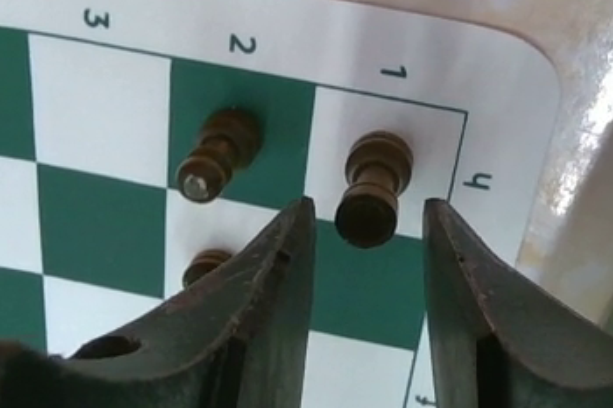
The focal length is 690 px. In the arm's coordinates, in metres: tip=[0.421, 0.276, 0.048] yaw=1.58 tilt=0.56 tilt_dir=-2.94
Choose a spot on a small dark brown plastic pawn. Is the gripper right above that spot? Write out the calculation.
Small dark brown plastic pawn: pixel (379, 165)
Going straight down, the gripper lands at: (367, 212)
Gap right in the picture ≈ 0.000 m
Gap up in the picture ≈ 0.006 m
Picture right, in the arm's axes = (cos(yaw), sin(yaw)) = (cos(1.58), sin(1.58)) = (-0.009, 1.000)
Picture up, in the arm's axes = (-sin(yaw), cos(yaw)) = (-1.000, -0.009)
Move = gap right × picture right + gap up × picture up = 0.000 × (-0.009, 1.000) + 0.006 × (-1.000, -0.009) = (-0.006, 0.000) m
Goal = tip + move = (0.421, 0.276) + (-0.006, 0.000) = (0.415, 0.276) m
Distance to move = √((-0.006)² + 0.000²) = 0.006 m
Lined up (within 0.02 m)? 0.006 < 0.02, so yes
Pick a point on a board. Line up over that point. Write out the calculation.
Board: pixel (21, 97)
Going straight down, the gripper lands at: (367, 212)
Gap right in the picture ≈ -0.095 m
Gap up in the picture ≈ 0.015 m
Picture right, in the arm's axes = (cos(yaw), sin(yaw)) = (cos(1.58), sin(1.58)) = (-0.009, 1.000)
Picture up, in the arm's axes = (-sin(yaw), cos(yaw)) = (-1.000, -0.009)
Move = gap right × picture right + gap up × picture up = -0.095 × (-0.009, 1.000) + 0.015 × (-1.000, -0.009) = (-0.014, -0.095) m
Goal = tip + move = (0.421, 0.276) + (-0.014, -0.095) = (0.407, 0.181) m
Distance to move = √((-0.014)² + (-0.095)²) = 0.096 m
Already lined up (within 0.02 m)? 0.096 ≥ 0.02, so no
